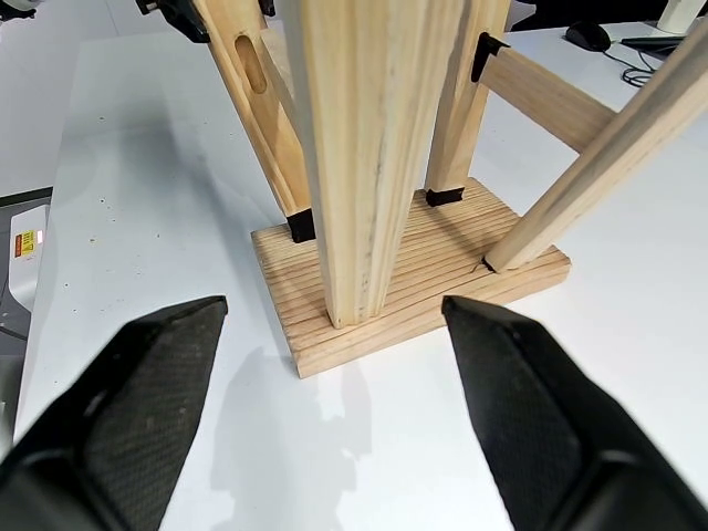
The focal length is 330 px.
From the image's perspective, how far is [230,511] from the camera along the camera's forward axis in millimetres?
179

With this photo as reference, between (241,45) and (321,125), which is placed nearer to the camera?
(321,125)

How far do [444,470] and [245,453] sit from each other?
11.5 cm

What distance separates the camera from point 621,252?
30.1cm

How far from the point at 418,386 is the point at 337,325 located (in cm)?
6.8

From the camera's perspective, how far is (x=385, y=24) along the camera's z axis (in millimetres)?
77

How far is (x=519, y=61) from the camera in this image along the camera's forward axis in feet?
0.60

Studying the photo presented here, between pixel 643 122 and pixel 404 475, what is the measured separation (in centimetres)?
19.9

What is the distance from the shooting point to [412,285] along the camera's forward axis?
9.44 inches

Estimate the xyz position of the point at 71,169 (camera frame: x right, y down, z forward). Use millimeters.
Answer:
(-310, -130, 379)

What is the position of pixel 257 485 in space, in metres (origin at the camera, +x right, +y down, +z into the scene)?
(-0.049, 0.112, 0.187)

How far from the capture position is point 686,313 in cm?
25.8

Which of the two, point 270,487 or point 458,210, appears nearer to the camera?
point 270,487

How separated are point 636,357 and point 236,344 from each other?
11.16 inches

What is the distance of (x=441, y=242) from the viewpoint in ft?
0.88

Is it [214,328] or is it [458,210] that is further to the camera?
[458,210]

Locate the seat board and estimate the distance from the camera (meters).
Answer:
(410, 277), 0.245 meters

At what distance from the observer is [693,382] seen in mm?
223
